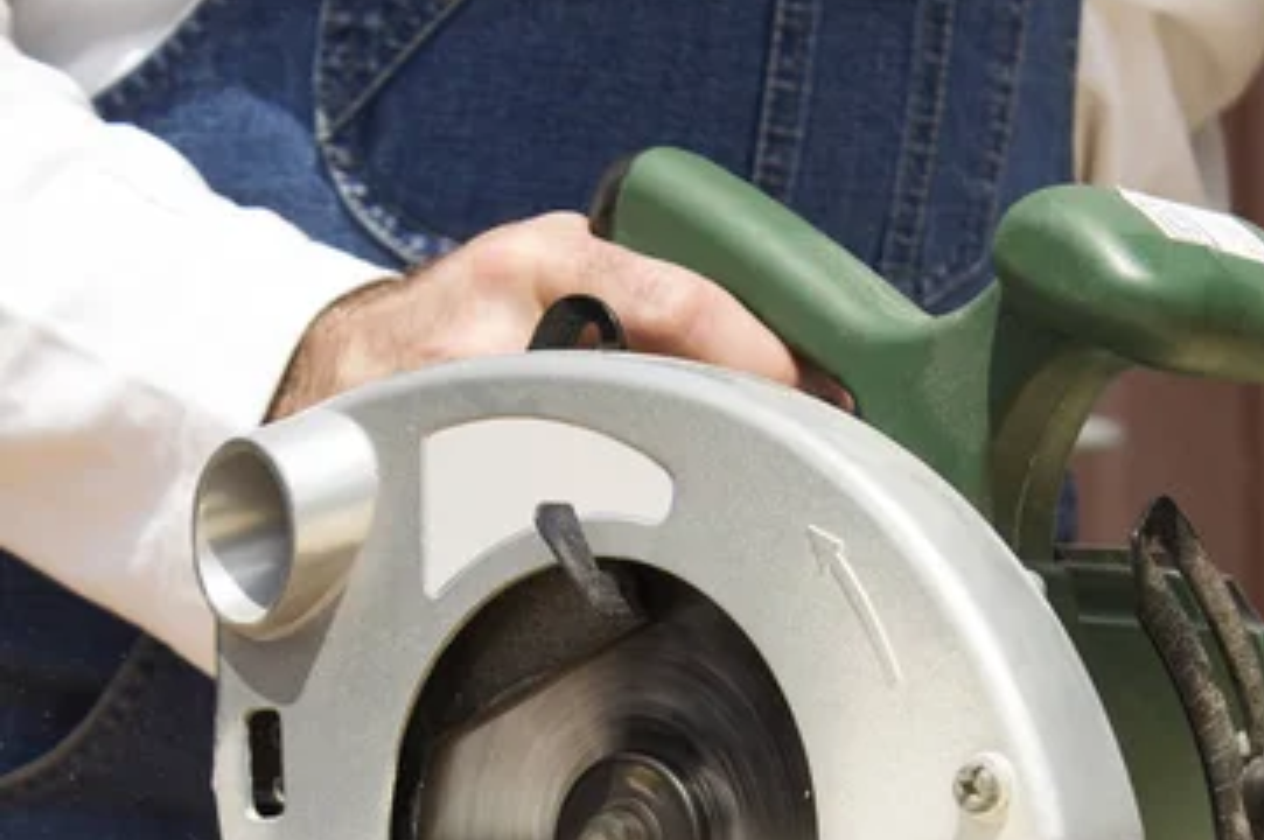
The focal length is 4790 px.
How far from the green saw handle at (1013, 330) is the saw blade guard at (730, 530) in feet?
0.4
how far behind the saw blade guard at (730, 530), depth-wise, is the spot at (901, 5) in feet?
1.5
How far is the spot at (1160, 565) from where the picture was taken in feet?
4.1
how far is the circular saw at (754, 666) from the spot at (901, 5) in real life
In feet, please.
1.6
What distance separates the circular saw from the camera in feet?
3.9
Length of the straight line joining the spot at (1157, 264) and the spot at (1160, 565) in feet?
0.3
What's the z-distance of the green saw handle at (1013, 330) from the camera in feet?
4.1
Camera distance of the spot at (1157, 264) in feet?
3.9
